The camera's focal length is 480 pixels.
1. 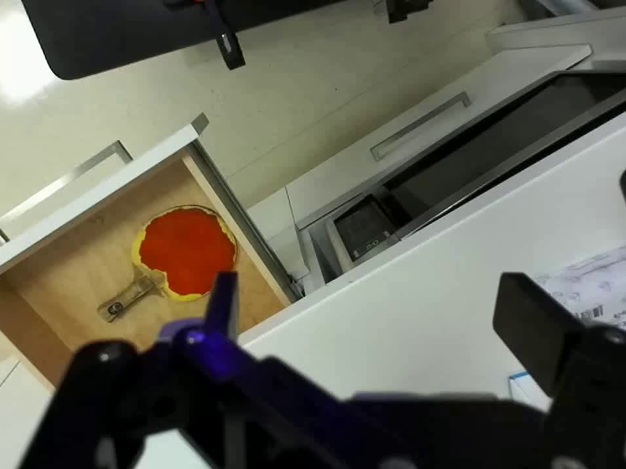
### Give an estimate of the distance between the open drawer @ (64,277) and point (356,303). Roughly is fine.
0.47m

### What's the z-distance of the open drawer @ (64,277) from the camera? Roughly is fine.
0.74m

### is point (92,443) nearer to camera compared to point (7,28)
yes

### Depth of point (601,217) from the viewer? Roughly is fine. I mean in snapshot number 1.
0.65m

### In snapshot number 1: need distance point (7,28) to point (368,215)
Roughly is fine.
1.04m

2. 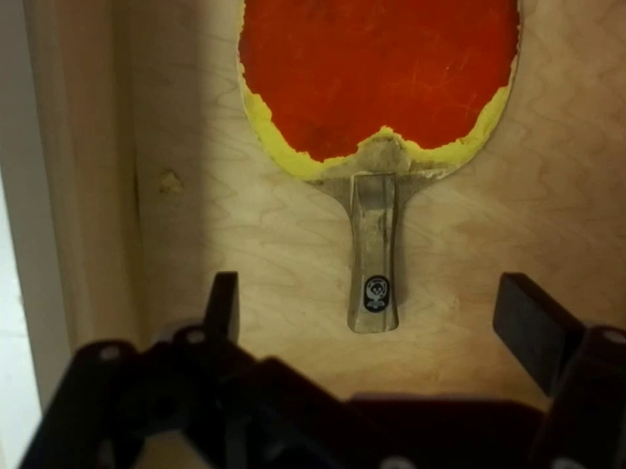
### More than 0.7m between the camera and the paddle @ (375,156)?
no

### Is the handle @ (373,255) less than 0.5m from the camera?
yes

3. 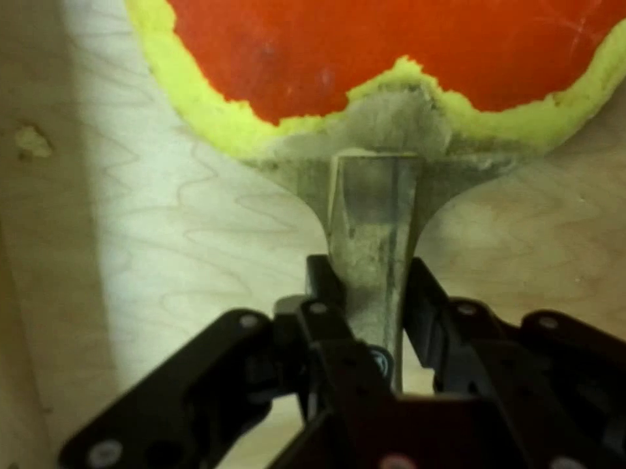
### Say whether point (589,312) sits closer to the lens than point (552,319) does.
no

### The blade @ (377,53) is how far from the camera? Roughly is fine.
0.13m

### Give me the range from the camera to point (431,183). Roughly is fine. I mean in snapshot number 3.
0.15m

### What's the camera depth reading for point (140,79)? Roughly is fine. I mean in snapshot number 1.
1.25m

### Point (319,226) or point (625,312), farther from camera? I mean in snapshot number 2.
point (625,312)

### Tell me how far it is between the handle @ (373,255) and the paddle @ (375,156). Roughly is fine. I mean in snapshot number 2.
0.06m

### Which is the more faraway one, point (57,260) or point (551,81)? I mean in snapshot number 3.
point (57,260)

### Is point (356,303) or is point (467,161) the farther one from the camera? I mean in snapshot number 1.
point (467,161)

